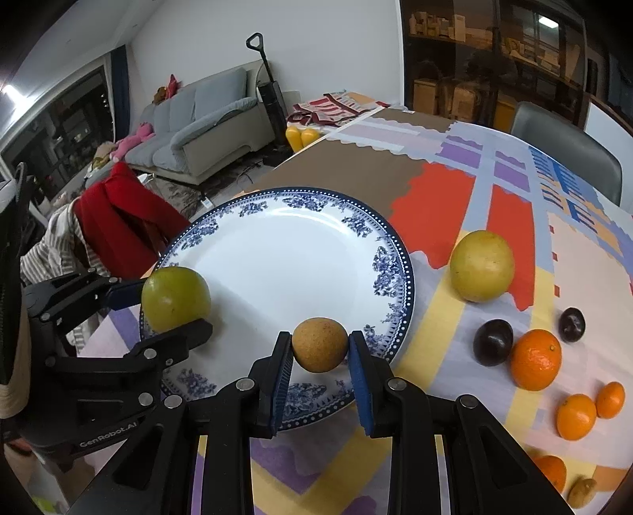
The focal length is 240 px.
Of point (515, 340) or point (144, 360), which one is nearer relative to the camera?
point (144, 360)

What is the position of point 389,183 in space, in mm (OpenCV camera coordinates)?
(76, -99, 250)

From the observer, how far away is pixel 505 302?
0.482 ft

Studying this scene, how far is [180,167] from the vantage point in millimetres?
1383

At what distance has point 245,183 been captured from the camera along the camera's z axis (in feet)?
5.55

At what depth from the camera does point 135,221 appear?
0.33 metres

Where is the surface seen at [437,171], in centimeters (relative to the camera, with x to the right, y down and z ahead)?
(14.6, -12.6, 26.1)

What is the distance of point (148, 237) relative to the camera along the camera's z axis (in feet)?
1.03

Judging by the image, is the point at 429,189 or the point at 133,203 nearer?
the point at 429,189

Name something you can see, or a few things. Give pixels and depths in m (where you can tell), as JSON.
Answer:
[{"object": "small brownish fruit", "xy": [582, 491]}, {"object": "small tan round fruit", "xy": [319, 344], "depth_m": 0.103}, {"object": "green-yellow pear-shaped fruit", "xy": [176, 297], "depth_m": 0.127}, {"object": "large yellow fruit", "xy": [483, 266], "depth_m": 0.126}]

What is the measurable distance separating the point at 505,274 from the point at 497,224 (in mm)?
111

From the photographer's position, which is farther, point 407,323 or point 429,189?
point 429,189

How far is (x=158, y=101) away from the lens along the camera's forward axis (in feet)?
6.95

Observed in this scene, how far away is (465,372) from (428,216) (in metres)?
0.15

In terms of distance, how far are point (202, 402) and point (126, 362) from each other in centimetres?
5.5

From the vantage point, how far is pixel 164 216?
339mm

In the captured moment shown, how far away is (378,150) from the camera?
307mm

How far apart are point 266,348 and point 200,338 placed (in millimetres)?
43
